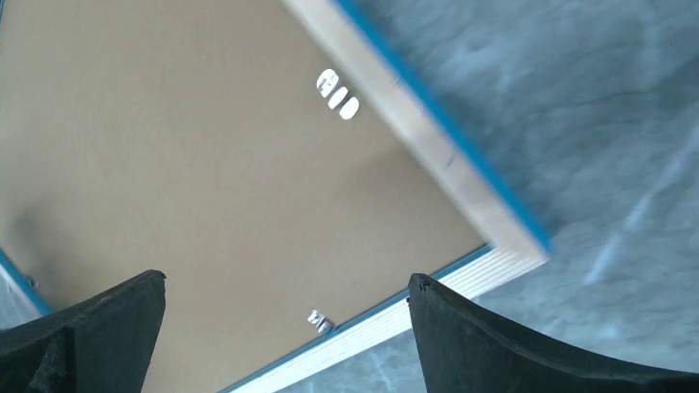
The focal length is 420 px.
Only counting the approach direction, the brown backing board at <175, 163> is forward of the fingertip plane by 12.3 centimeters.
Compared with the jaws, the brown backing board at <175, 163> is off to the left.
